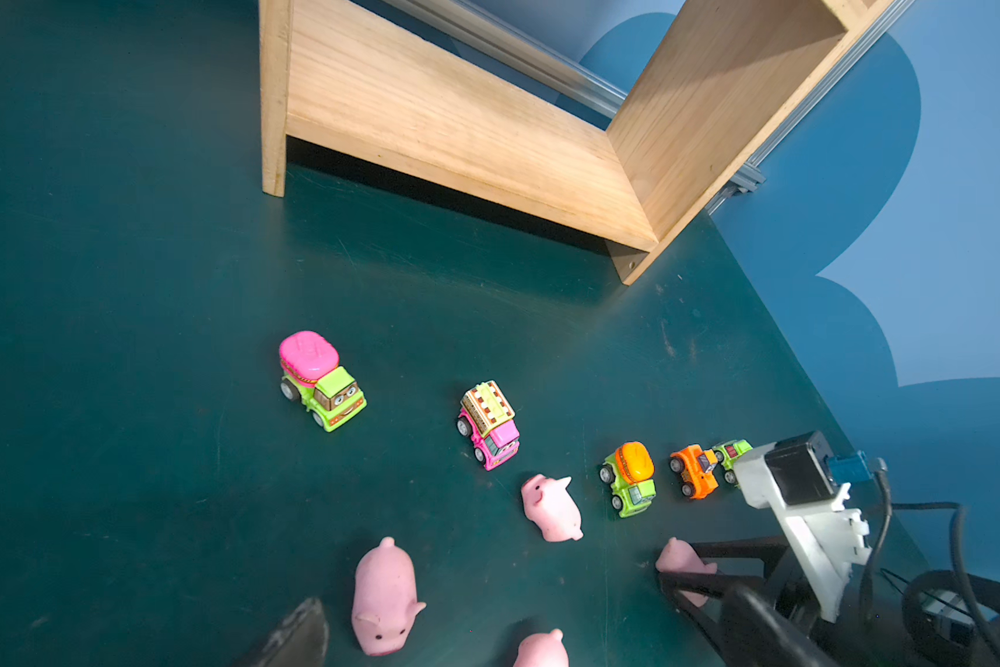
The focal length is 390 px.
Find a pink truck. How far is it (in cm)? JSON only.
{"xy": [487, 425], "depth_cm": 25.9}
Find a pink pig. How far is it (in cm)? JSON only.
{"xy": [386, 607], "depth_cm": 18.8}
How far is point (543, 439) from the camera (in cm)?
31.7
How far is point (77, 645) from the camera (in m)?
0.154
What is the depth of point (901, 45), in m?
0.602
